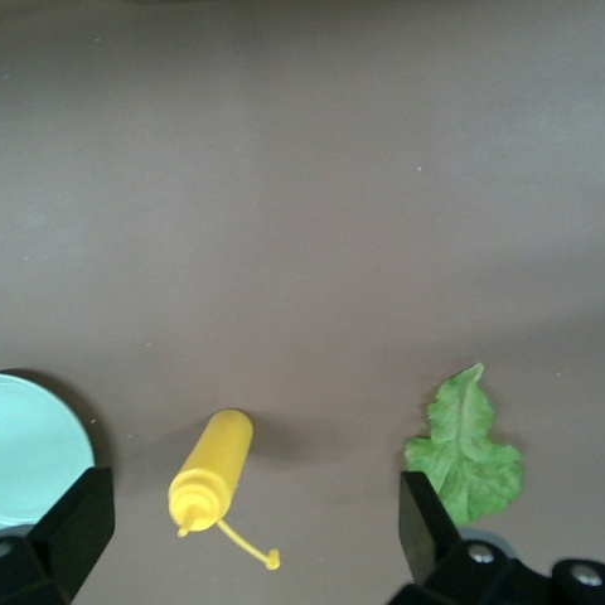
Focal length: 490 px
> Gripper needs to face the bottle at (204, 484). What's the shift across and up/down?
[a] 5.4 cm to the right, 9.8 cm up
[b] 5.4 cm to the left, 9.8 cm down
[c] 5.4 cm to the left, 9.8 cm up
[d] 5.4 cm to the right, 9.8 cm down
[b]
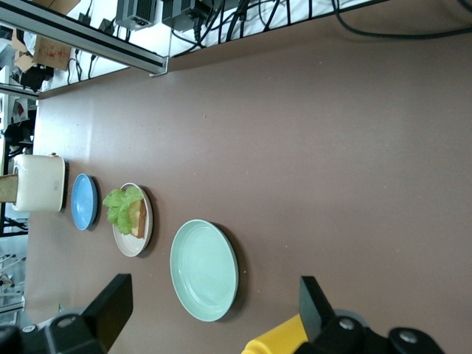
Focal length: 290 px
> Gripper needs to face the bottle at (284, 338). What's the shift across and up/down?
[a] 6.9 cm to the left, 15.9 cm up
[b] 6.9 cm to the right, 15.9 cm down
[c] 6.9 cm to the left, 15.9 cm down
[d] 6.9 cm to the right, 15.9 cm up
[b]
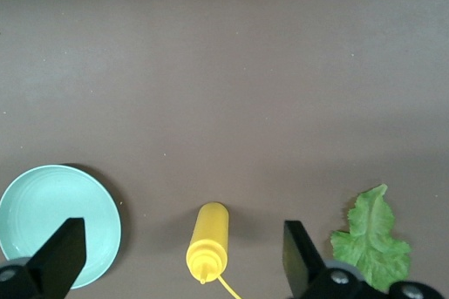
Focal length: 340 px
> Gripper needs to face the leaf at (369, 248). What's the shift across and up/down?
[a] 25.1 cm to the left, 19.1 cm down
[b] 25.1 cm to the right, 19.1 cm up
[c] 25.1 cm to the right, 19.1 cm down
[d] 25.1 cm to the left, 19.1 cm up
[c]
